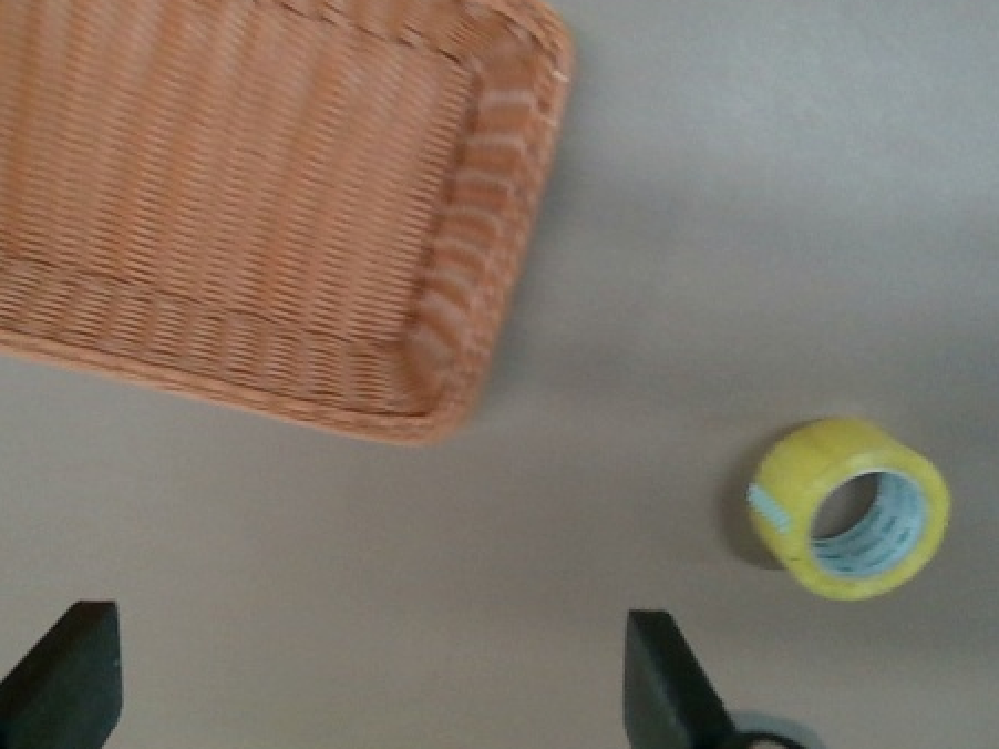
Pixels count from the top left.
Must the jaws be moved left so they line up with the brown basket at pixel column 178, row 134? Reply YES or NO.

YES.

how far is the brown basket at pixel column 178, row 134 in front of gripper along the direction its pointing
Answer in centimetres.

About 32.2 cm.

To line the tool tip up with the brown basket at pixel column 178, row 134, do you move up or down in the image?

Up.

